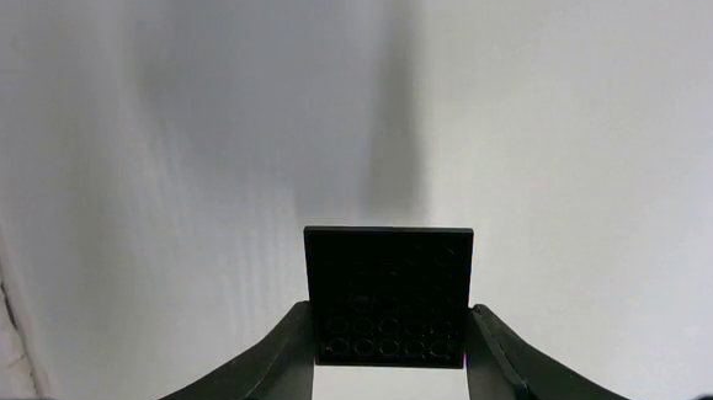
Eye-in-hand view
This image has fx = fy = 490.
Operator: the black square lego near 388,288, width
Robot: 4.6 cm
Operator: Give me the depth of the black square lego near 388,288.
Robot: 14.0 cm
